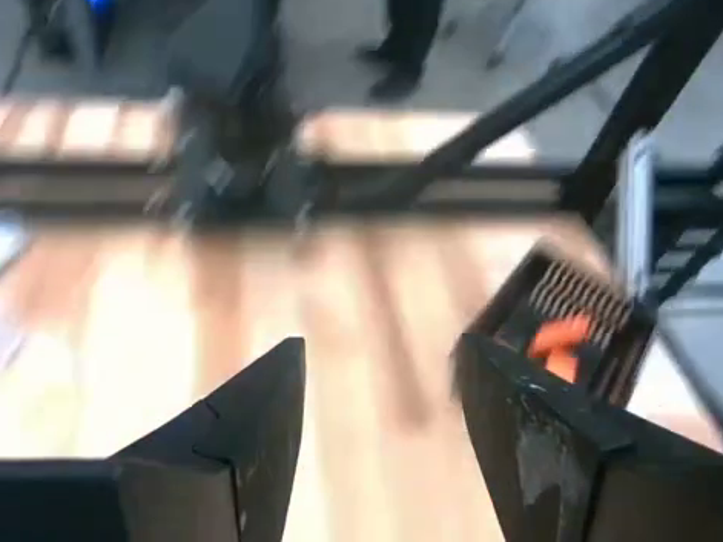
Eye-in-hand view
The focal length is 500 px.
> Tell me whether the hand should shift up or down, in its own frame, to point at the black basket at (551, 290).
Down.
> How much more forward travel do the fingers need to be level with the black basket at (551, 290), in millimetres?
Approximately 288 millimetres.
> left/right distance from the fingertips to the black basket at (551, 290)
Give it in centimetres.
Right by 16.4 centimetres.
